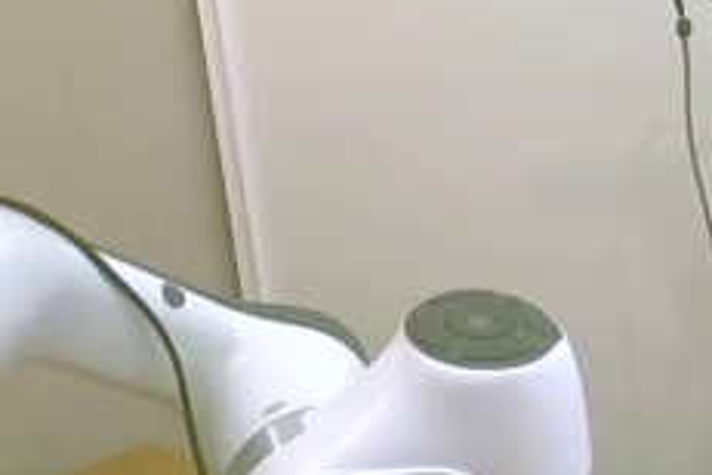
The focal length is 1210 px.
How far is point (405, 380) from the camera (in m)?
0.53
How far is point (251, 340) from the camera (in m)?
0.61
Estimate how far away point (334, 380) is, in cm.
58.2
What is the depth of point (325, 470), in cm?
52.2
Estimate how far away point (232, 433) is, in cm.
57.4
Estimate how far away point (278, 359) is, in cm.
59.7
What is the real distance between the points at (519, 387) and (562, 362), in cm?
2.8
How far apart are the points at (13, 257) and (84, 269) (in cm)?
8.7
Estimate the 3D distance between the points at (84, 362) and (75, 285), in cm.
5.1
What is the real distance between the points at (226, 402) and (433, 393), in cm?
12.0
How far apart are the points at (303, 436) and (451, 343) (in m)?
0.08
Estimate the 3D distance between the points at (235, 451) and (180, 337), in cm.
6.5
